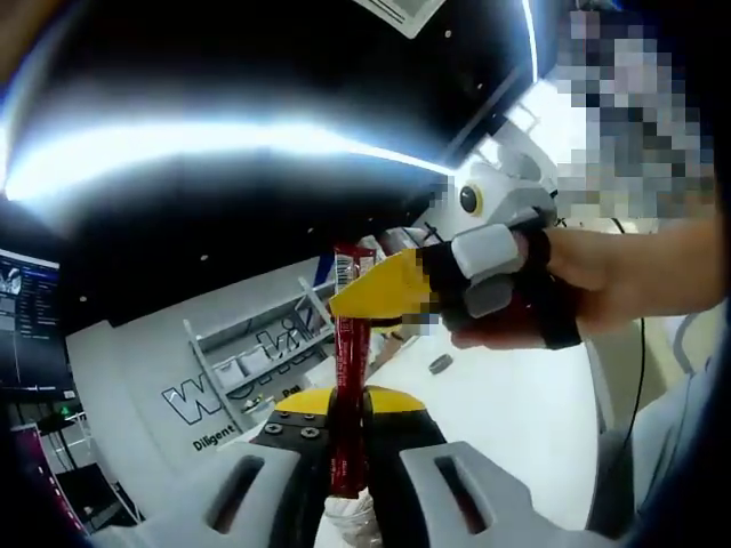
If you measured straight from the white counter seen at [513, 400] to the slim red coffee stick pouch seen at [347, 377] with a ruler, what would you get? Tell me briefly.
I'd say 0.34 m.
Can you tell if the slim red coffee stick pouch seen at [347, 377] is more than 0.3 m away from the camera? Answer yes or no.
No.
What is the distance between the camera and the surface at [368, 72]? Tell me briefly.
Looks like 1.69 m.
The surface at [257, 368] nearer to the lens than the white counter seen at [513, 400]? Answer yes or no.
No.
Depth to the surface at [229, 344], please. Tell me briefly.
2.52 m, roughly.
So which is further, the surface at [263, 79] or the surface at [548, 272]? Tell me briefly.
The surface at [263, 79] is more distant.
